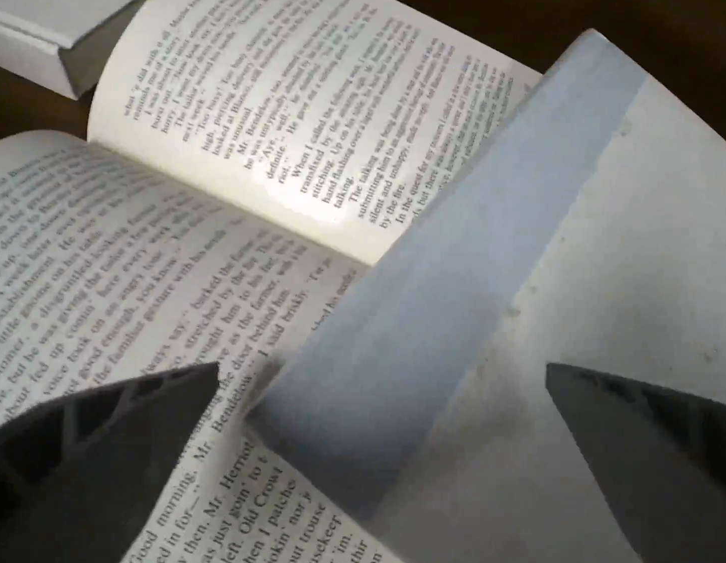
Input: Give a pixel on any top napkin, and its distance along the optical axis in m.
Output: I can't tell, because I don't see any top napkin.
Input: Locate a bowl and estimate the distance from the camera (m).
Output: The camera can't see the bowl from here.
